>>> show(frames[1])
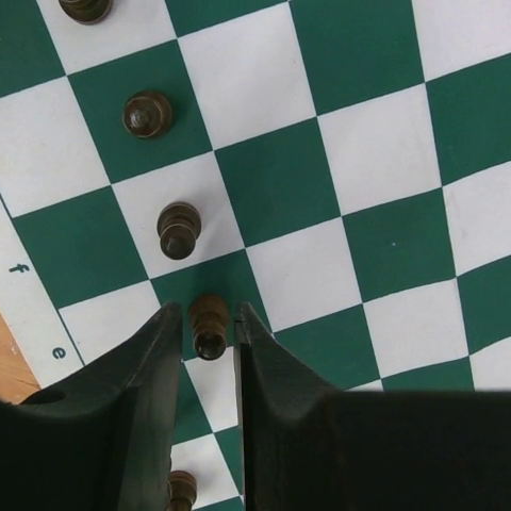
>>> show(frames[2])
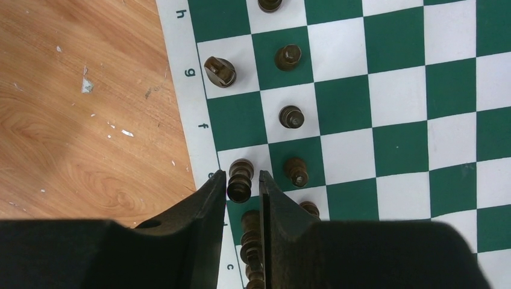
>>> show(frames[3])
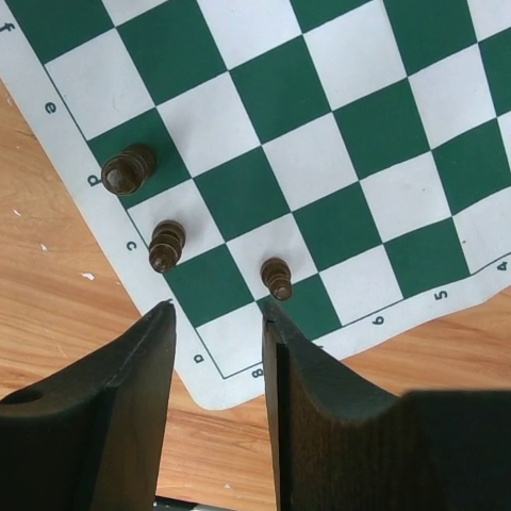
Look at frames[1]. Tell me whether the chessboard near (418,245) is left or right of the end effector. right
